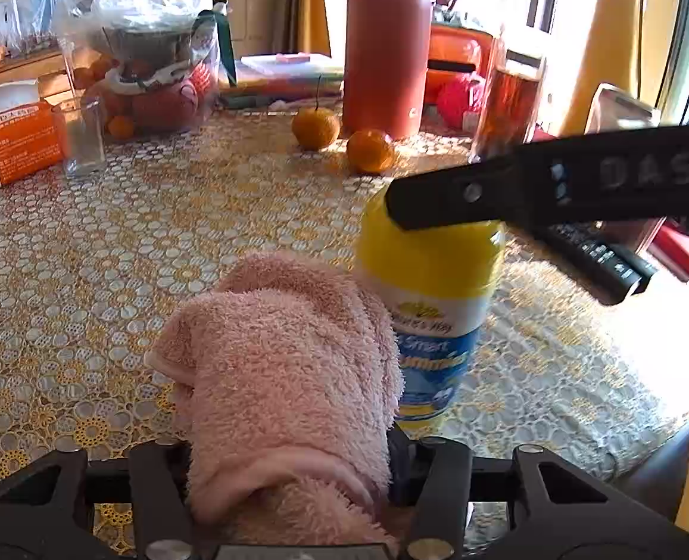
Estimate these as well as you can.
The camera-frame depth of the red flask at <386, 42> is 45.2 cm.
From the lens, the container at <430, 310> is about 16.3 cm away.
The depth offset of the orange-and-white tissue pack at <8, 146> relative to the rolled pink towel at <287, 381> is 25.4 cm.
